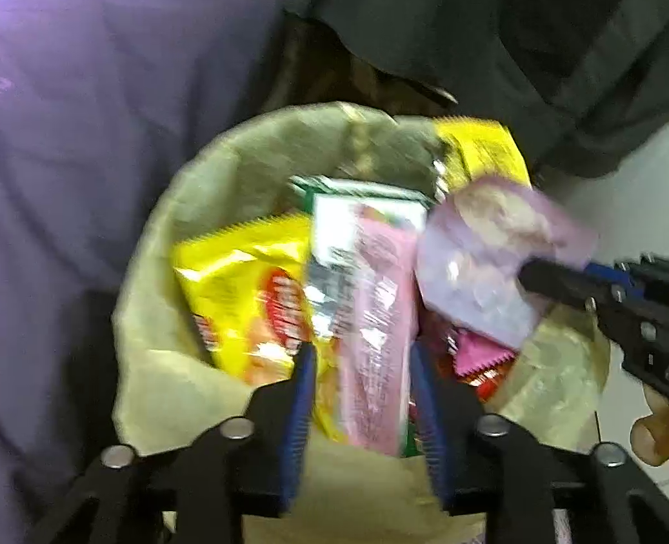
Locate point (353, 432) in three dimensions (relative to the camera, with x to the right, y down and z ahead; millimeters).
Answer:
(7, 65, 152)

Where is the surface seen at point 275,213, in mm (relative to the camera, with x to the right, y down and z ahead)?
(-34, -34, 227)

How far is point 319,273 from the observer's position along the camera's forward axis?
16.6cm

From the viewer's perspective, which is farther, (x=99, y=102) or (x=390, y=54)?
(x=390, y=54)

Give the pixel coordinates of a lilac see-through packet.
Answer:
(493, 253)

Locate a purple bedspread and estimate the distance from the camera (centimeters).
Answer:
(29,137), 21.4 centimeters

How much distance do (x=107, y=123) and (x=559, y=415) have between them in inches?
12.59

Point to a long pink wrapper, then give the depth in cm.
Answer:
(371, 312), 16.1 cm

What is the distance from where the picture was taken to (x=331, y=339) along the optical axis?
0.510 ft

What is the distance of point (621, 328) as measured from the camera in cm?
11.9

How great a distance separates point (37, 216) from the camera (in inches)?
7.24

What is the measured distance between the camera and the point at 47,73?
25.9cm

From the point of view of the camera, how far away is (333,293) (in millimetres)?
162

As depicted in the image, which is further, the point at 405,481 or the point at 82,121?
the point at 82,121

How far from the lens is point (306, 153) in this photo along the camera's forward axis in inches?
8.83

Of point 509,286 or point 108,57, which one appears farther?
point 108,57

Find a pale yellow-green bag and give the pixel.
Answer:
(151, 363)

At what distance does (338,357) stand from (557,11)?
45.0cm

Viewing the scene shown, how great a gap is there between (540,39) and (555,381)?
409 millimetres

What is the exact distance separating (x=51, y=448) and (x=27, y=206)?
14.1cm

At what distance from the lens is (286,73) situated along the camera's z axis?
2.526ft
